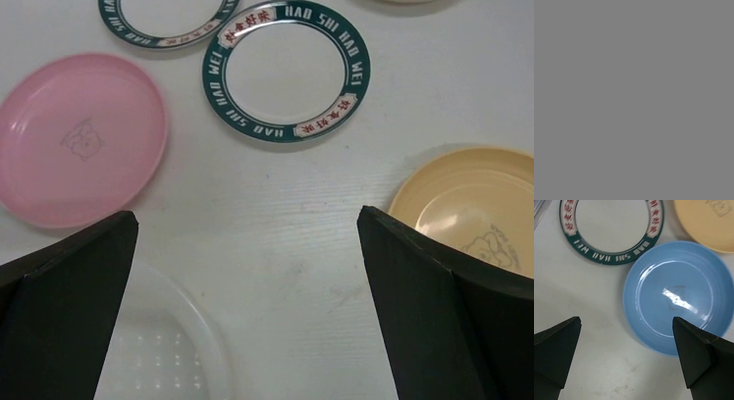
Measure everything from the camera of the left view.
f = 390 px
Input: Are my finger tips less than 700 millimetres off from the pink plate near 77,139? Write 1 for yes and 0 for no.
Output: 1
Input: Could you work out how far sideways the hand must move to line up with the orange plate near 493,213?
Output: 22.5 centimetres right.
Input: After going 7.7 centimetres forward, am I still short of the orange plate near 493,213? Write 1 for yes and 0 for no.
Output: 1
